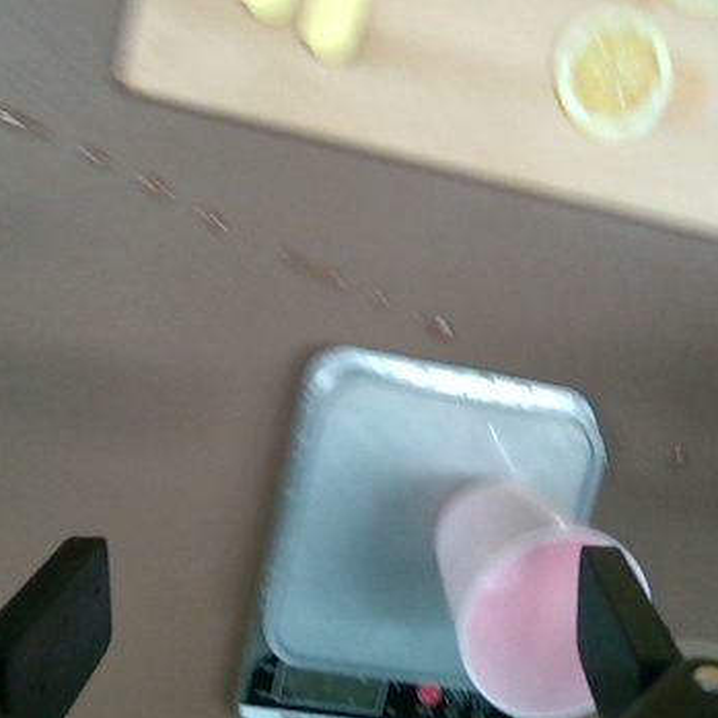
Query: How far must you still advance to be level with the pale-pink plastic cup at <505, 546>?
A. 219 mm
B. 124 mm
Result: B. 124 mm
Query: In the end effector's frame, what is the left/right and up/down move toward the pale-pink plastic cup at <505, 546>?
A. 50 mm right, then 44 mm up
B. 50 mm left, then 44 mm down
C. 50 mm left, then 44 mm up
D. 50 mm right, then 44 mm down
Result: D. 50 mm right, then 44 mm down
